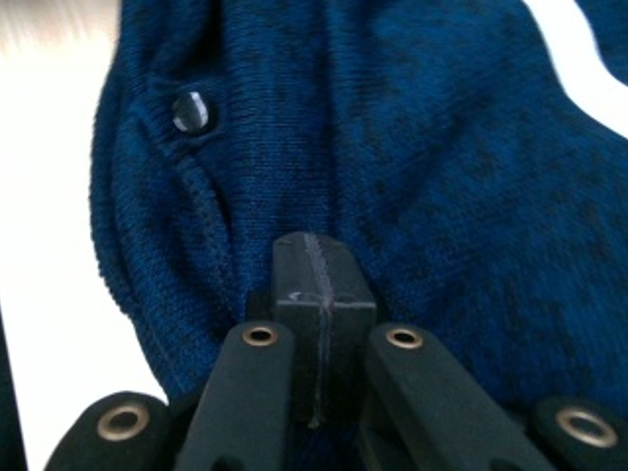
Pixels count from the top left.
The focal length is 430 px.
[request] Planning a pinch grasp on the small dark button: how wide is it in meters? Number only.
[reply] 0.012
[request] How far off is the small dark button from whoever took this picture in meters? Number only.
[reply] 0.137
